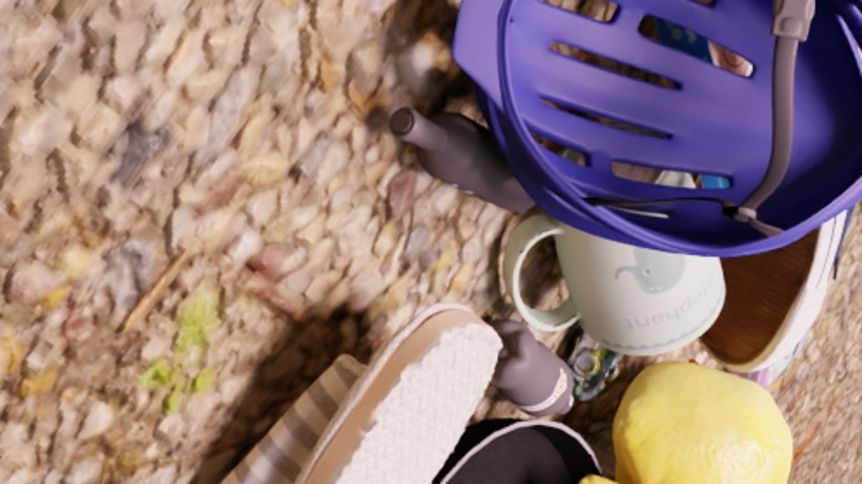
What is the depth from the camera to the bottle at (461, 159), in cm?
70.3
